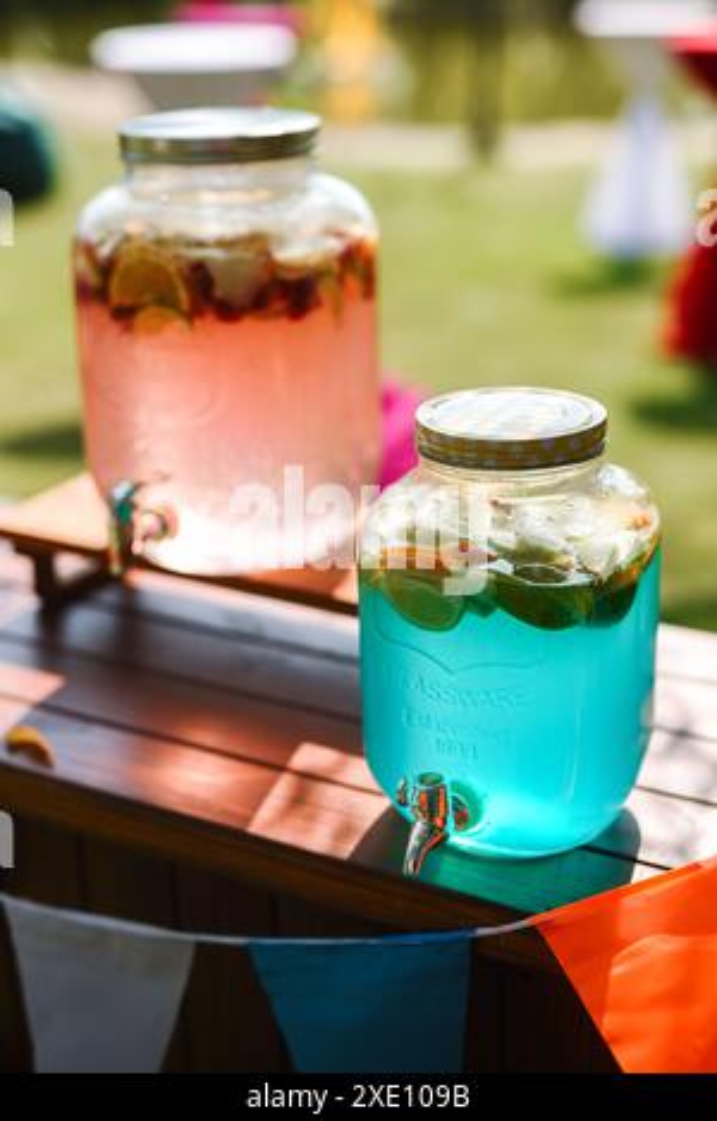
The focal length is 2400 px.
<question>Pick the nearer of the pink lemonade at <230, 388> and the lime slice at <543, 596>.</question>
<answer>The lime slice</answer>
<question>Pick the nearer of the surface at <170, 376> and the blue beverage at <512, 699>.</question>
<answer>The blue beverage at <512, 699></answer>
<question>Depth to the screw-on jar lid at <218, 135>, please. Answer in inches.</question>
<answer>58.9 inches</answer>
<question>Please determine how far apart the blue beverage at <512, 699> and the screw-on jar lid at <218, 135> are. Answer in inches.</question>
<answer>16.3 inches</answer>
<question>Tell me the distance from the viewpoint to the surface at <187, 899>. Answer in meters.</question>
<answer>1.609 meters</answer>
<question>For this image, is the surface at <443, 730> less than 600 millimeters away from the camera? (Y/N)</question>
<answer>N</answer>
